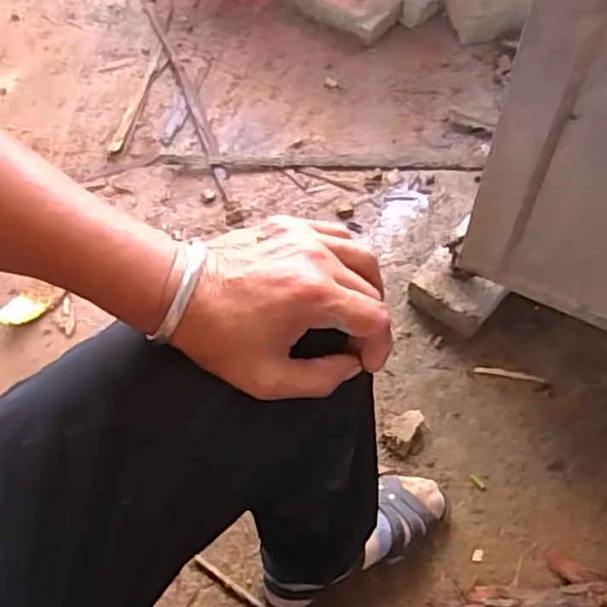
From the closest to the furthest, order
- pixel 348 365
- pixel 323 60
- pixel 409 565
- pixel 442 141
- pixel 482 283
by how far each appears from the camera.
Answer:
pixel 348 365
pixel 409 565
pixel 482 283
pixel 442 141
pixel 323 60

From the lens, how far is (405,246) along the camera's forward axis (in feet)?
3.38

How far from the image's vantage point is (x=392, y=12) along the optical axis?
51.02 inches

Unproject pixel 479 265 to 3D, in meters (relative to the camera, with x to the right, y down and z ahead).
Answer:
(0.225, -0.047, 0.855)

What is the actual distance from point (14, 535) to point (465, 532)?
1.811 feet

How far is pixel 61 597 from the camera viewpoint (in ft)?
1.19

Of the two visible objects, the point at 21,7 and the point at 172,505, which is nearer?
the point at 172,505

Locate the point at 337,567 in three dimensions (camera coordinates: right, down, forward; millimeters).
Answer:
(32, 247, 604)

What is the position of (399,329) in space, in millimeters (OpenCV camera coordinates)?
(137, 38, 947)

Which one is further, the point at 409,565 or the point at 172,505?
the point at 409,565

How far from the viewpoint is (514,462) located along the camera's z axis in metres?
0.82

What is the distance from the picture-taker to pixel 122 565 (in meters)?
0.38

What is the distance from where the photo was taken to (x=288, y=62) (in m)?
1.30

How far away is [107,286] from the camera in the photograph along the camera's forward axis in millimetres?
340

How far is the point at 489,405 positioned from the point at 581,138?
1.200 feet

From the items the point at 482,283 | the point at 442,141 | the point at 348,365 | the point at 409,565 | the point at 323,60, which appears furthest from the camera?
the point at 323,60

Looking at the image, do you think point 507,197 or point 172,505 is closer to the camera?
point 172,505

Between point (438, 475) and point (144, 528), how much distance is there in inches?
20.32

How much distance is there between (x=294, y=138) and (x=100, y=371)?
0.85m

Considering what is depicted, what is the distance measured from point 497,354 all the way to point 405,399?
0.15 m

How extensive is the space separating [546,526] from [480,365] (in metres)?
0.23

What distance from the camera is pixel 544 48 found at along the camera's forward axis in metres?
0.60

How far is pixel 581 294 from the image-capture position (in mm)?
800
